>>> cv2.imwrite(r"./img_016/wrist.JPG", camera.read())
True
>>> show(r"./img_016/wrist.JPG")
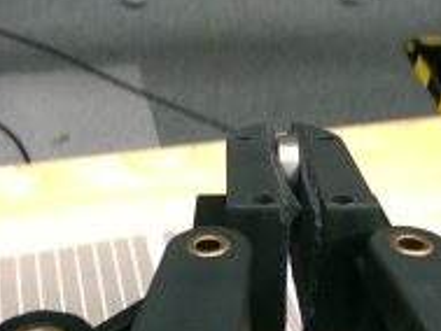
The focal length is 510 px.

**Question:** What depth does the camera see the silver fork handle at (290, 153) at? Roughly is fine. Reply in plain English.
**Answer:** It's 4 inches away.

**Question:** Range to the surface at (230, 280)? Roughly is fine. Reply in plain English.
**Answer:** It's roughly 3 inches from the lens.

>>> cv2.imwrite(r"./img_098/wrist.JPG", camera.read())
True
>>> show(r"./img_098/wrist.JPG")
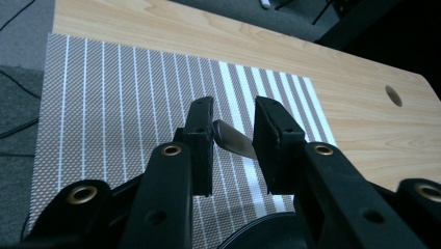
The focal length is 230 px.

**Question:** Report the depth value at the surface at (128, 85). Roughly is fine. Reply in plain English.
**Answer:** Roughly 7 inches from the viewpoint.

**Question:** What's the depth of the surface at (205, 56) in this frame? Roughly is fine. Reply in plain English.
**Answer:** Somewhere near 10 inches.

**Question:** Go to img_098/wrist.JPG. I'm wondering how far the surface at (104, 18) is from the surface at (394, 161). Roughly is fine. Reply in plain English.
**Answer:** Roughly 17 inches in a straight line.

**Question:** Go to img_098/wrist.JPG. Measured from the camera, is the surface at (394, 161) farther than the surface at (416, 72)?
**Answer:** no

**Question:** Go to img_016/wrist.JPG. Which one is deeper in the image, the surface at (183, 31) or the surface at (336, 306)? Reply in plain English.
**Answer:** The surface at (183, 31) lies farther out.

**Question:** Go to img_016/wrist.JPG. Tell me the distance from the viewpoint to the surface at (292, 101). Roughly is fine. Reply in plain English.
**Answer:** About 58 inches.

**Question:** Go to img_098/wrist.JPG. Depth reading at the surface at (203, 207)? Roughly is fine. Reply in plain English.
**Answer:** The depth is 7 inches.

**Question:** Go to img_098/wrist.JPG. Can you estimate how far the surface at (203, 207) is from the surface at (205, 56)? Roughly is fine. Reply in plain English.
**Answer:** It's about 6 inches.

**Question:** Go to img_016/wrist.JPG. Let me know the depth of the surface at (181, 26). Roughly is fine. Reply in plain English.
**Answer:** 63 inches, roughly.

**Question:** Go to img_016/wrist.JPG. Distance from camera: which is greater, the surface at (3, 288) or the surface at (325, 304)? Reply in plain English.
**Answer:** The surface at (3, 288) is the more distant one.

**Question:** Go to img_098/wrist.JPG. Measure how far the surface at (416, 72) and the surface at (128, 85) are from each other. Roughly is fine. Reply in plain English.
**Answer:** Looks like 58 inches.

